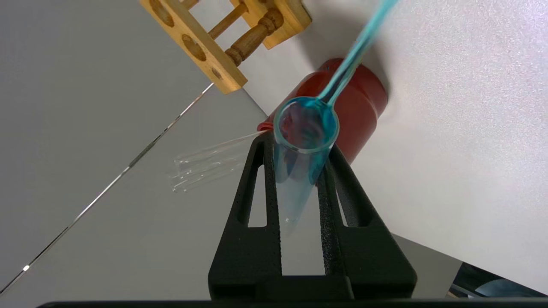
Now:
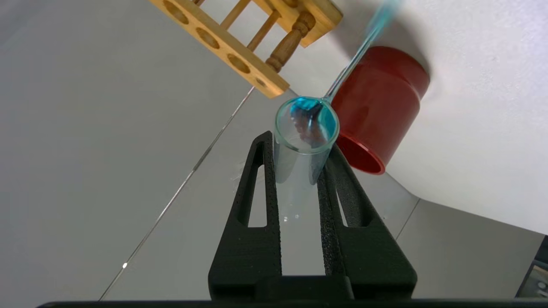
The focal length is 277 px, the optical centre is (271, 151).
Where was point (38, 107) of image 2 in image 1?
out of view
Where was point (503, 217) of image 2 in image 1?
[434, 243]
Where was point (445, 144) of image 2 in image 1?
[392, 167]
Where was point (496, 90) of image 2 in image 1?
[448, 117]
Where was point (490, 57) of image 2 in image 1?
[447, 84]
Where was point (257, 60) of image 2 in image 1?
[217, 48]
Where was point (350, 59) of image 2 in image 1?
[312, 65]
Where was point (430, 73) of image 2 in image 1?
[389, 93]
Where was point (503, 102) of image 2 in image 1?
[452, 131]
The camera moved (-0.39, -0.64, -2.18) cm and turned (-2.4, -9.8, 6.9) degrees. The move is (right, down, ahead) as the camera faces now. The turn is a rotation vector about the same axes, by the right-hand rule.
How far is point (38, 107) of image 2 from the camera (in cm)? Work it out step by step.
Match in image 1: out of view, so can't triangulate
Estimated depth ≈ 35.7 cm
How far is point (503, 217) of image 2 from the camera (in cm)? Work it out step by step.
Match in image 1: (434, 243)
Lens distortion: small
Corrected for the turn = (434, 243) rotated by (2.4, 9.8, -6.9) degrees = (514, 216)
Parallax in x = 514 − 503 = 11 px
Pixels from centre = 514 − 271 = 243 px
Depth = (focal length × move right − pixels from centre × move ahead) / parallax = (277 × (-0.39) − 243 × (-2.18)) / 11 = (-108.03 − (-529.74)) / 11 = 421.71 / 11 = 38.3 cm
